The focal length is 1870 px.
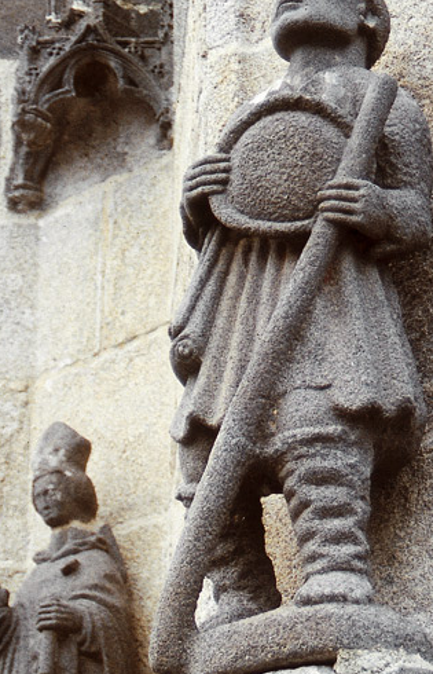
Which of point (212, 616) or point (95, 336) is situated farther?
point (95, 336)

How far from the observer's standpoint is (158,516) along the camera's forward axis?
3.99 m

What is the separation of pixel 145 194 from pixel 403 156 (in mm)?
1534

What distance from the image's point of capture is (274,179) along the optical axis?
2992 millimetres

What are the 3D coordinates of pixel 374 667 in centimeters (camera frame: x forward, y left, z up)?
(256, -22, -46)

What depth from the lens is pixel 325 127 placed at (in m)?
3.01

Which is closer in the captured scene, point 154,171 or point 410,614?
point 410,614

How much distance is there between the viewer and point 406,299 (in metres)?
3.10

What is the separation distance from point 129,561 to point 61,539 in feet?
0.51

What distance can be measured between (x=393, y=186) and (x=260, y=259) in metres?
0.24

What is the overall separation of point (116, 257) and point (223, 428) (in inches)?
65.5

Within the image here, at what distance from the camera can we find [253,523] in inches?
113

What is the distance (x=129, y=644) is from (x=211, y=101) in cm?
110

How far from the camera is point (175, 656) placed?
2.76m

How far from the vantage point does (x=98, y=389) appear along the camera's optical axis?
14.0 ft

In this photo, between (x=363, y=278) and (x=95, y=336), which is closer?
(x=363, y=278)

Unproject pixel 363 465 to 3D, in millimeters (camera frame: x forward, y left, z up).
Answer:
(2797, -221, -193)

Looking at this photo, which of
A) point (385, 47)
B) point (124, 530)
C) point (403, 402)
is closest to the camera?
point (403, 402)

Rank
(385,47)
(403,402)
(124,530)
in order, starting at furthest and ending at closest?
1. (124,530)
2. (385,47)
3. (403,402)

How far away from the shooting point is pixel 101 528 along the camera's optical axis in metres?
3.97

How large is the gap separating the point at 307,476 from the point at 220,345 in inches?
12.3

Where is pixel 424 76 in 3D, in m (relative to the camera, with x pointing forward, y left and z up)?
(3.32, -0.37, 0.46)

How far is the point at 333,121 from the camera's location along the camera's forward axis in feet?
9.90
